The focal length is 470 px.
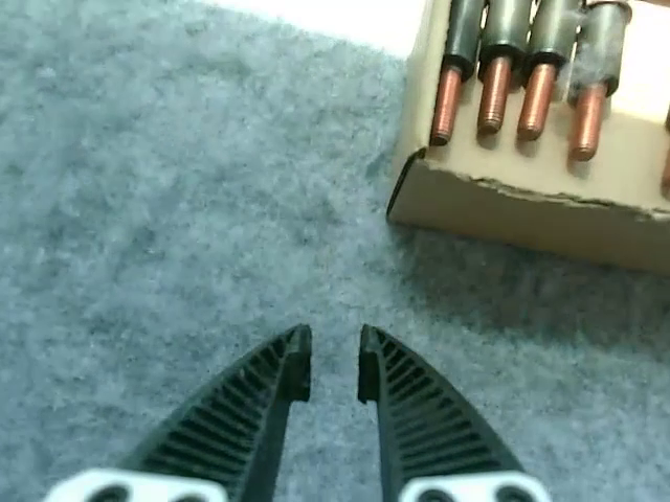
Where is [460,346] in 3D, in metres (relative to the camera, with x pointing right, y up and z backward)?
(0.039, -0.033, -0.163)

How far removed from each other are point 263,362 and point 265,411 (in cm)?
1.7

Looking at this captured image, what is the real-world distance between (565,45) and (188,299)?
0.169 m

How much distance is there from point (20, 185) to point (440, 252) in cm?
15.1

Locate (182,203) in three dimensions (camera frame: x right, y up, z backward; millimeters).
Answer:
(-59, 17, -169)

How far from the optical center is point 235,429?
0.090 metres

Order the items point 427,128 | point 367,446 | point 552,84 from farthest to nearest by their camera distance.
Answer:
point 552,84, point 367,446, point 427,128

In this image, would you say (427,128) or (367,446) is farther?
(367,446)

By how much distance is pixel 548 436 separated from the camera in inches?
6.22

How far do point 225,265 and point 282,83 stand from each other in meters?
0.077

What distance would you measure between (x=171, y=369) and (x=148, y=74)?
11.2 cm

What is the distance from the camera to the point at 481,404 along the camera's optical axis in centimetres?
15.9

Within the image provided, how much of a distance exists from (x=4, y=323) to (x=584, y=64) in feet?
0.741

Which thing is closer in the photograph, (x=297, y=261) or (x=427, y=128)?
(x=427, y=128)

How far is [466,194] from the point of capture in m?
0.136

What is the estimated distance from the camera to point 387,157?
182 millimetres

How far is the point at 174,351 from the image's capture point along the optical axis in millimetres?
154

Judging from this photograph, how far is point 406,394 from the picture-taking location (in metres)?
0.100

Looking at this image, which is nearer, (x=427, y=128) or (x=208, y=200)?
(x=427, y=128)

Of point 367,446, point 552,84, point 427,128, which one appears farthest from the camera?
point 552,84

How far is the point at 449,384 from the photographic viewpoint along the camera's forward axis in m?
0.103

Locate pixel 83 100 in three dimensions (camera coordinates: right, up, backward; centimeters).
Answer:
(-9.9, 5.7, -17.8)

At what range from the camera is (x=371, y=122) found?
0.607ft
